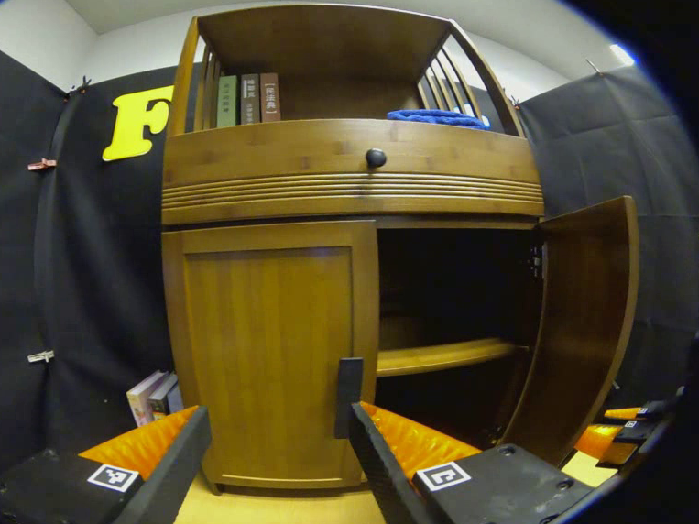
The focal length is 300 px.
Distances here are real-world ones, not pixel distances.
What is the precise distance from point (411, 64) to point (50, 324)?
1467 mm

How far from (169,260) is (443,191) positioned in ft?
1.252

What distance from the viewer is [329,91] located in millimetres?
743

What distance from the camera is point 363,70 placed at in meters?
0.708

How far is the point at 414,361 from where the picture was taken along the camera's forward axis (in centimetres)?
40.6

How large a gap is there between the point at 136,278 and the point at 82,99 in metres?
0.862

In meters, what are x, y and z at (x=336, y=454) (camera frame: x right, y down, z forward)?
(0.001, 0.359, 0.389)

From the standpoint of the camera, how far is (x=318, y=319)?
1.214 ft

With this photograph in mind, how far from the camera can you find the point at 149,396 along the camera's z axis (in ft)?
1.532

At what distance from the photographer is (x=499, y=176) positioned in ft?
1.258

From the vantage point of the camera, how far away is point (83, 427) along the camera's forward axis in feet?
1.824

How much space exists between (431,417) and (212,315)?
1.999ft

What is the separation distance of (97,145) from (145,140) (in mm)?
191

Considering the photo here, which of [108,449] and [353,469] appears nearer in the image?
[108,449]

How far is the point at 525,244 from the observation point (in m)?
0.427

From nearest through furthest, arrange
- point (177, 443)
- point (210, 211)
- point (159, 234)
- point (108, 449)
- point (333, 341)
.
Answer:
point (108, 449), point (177, 443), point (210, 211), point (333, 341), point (159, 234)

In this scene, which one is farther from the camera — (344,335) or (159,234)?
(159,234)

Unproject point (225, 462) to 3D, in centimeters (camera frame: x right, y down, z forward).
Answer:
(-19.1, 40.5, 36.8)

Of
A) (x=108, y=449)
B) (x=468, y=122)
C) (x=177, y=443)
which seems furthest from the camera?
(x=468, y=122)

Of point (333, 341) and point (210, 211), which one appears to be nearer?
point (210, 211)

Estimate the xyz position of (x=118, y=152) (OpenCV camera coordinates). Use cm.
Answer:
(-70.0, -41.6, 65.2)

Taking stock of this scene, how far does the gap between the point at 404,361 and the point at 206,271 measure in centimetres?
31.5

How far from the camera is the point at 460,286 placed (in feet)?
2.179
